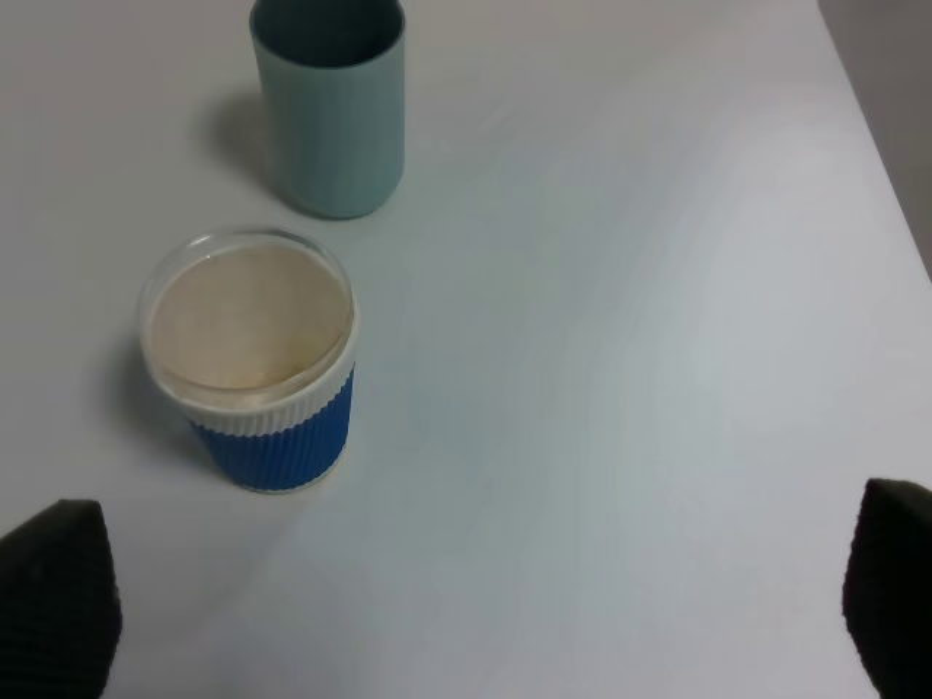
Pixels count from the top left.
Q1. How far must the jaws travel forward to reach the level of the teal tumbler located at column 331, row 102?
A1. 30.0 cm

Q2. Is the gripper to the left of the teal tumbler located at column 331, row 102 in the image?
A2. no

